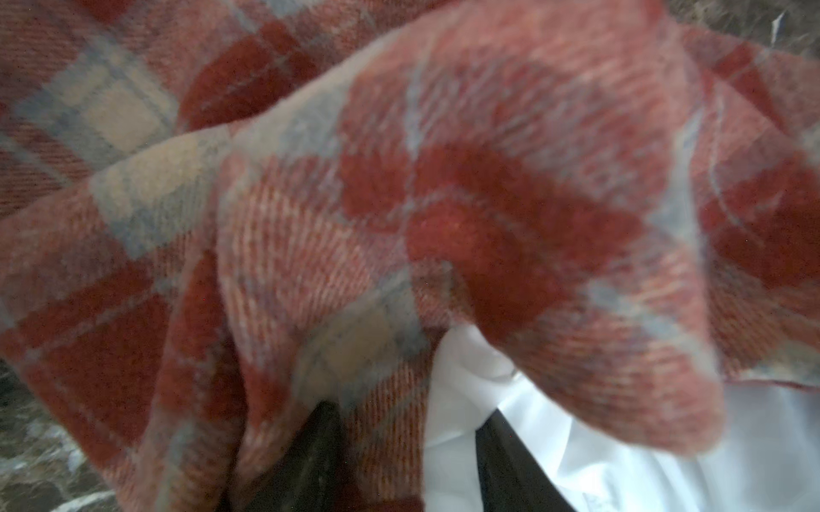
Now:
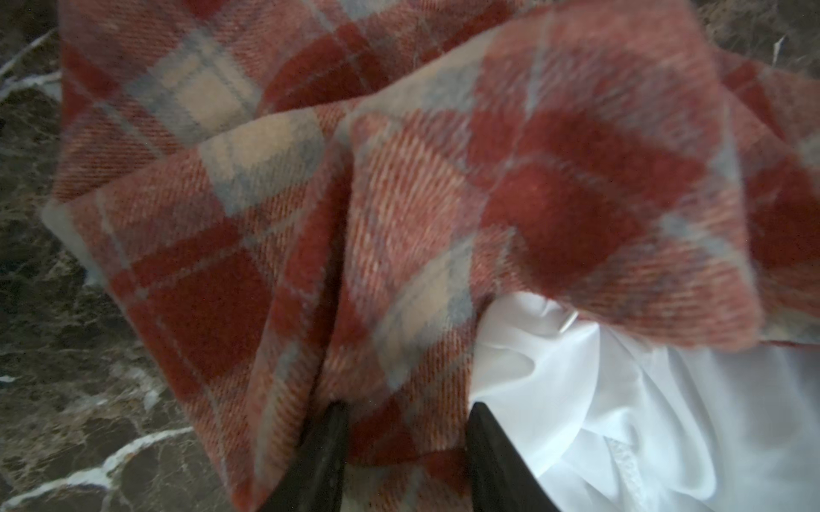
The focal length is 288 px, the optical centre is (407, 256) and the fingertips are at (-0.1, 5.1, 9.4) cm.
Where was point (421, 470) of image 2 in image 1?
out of view
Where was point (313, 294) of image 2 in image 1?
[207, 361]
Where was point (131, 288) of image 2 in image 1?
[20, 349]
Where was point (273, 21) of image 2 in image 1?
[188, 22]
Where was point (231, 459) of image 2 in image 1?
out of view
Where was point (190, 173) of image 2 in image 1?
[78, 212]
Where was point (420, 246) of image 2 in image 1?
[328, 291]
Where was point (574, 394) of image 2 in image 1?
[541, 445]
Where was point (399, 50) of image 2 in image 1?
[337, 49]
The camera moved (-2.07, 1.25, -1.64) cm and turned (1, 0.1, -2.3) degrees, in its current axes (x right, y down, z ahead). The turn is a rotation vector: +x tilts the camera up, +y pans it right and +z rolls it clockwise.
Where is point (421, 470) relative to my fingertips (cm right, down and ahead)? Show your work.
In image 1: out of view, so can't triangulate
Depth ≈ 8.6 cm
Right of the camera ≈ 0.4 cm
Down from the camera ≈ 6.0 cm
From the fingertips = (right, down, depth) − fingertips = (0.4, 6.0, 8.6) − (-0.1, 5.1, 9.4) = (0.5, 0.9, -0.8) cm
Between the fingers? yes
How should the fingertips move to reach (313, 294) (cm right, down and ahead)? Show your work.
In image 1: (207, 361)
Lens distortion: small
Without the rotation = (207, 361) rotated by (-1, -0.1, 2.3) degrees = (201, 359)
Parallax in x = 201 − 313 = -112 px
Pixels from centre = 201 − 407 = -206 px
Depth = (focal length × move right − pixels from centre × move ahead) ÷ parallax = (288 × (-2.07) − (-206) × (-1.64)) ÷ (-112) = (-596.16 − 337.84) ÷ (-112) = -934 ÷ (-112) = 8.3 cm
Right of the camera = (x − centre x) × depth ÷ focal length = (313 − 407) × 8.3 ÷ 288 = -2.7 cm
Down from the camera = (y − centre y) × depth ÷ focal length = (294 − 256) × 8.3 ÷ 288 = 1.1 cm
From the fingertips = (right, down, depth) − fingertips = (-2.7, 1.1, 8.3) − (-0.1, 5.1, 9.4) = (-2.6, -4.0, -1.1) cm
Between the fingers? no
